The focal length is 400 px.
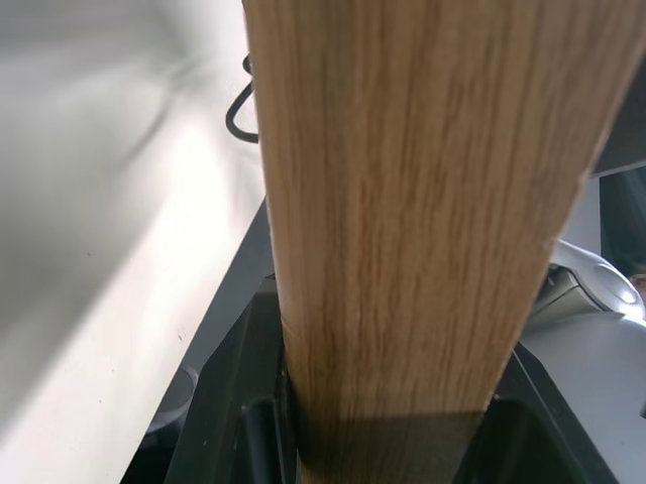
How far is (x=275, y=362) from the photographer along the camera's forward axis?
0.062m

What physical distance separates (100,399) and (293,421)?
133 mm

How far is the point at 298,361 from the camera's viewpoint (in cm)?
6.0

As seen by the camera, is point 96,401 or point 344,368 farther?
point 96,401

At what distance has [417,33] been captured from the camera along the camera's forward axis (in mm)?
44

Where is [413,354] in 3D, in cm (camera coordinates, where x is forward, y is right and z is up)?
(5.6, 1.3, -1.6)

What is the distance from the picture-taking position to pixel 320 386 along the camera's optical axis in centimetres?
6.1

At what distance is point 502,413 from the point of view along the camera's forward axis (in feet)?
0.201

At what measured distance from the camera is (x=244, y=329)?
7.0 centimetres

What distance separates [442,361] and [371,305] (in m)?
0.014

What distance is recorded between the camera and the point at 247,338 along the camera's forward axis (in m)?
0.068

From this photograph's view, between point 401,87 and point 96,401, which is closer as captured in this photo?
point 401,87

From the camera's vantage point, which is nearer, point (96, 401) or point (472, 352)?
point (472, 352)

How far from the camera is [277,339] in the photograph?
66 millimetres

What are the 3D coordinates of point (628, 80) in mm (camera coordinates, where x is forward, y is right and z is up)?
(46, 36, 19)

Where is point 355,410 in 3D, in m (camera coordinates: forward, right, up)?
(0.061, 0.005, -0.026)

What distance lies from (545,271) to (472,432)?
28mm

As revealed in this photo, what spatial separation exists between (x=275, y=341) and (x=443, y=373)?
27 millimetres

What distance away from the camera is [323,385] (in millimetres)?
60

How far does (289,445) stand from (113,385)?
13.6 cm
